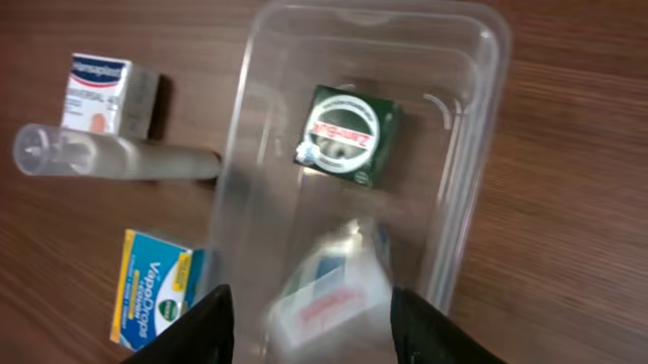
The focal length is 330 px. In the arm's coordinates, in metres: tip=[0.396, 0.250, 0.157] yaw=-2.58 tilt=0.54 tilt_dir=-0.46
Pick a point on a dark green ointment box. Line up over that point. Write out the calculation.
Dark green ointment box: pixel (345, 143)
Going straight down, the gripper lands at: (386, 230)
Gap right in the picture ≈ -0.025 m
Gap up in the picture ≈ 0.065 m
Picture right, in the arm's axes = (cos(yaw), sin(yaw)) = (cos(-2.58), sin(-2.58)) = (-0.846, -0.533)
Picture up, in the arm's axes = (-sin(yaw), cos(yaw)) = (0.533, -0.846)
Move = gap right · picture right + gap up · picture up = -0.025 · (-0.846, -0.533) + 0.065 · (0.533, -0.846) = (0.056, -0.042) m
Goal = tip + move = (0.396, 0.250) + (0.056, -0.042) = (0.452, 0.208) m
Distance to move = √(0.056² + (-0.042)²) = 0.070 m
Lined up before the move (within 0.02 m)? 0.070 ≥ 0.02, so no
